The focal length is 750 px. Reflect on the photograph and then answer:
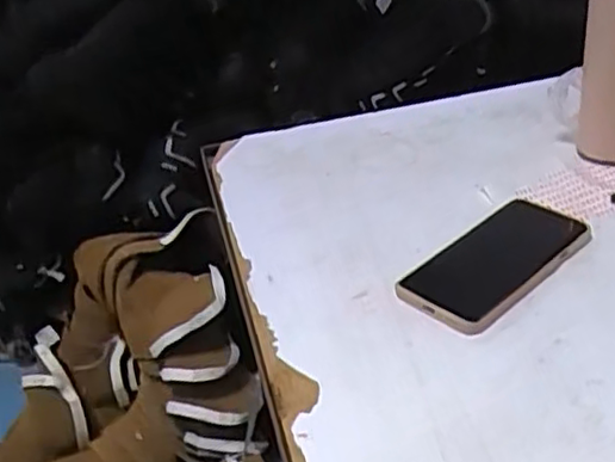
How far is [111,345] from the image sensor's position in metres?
1.534

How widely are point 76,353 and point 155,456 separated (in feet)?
0.999

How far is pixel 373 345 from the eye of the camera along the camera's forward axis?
53.6cm

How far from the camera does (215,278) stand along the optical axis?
1.357 m

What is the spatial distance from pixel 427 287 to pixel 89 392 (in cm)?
115.3

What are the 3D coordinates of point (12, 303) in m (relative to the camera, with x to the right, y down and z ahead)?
(-0.642, 0.158, 1.693)

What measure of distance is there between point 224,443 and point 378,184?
0.752 m

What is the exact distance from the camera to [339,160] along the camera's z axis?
0.787 meters

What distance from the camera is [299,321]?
578 millimetres

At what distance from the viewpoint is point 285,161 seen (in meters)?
0.783

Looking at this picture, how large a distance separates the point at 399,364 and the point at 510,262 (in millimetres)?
139

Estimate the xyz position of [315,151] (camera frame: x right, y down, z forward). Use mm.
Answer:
(9, -86, 807)

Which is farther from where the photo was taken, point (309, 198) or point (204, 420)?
point (204, 420)

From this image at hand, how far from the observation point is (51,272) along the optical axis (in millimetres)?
1650

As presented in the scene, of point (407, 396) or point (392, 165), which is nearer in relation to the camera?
point (407, 396)

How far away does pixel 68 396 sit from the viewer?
54.61 inches

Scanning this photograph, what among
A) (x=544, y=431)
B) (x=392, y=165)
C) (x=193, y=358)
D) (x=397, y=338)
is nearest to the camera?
(x=544, y=431)

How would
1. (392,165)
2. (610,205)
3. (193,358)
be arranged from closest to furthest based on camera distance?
(610,205)
(392,165)
(193,358)

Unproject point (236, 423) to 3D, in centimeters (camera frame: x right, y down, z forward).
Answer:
(-12.0, 32.6, 130.4)

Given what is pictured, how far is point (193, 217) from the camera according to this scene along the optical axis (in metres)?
1.388

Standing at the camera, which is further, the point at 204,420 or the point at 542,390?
the point at 204,420

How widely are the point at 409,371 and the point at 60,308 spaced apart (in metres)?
1.373

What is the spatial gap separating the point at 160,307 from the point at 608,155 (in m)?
0.933
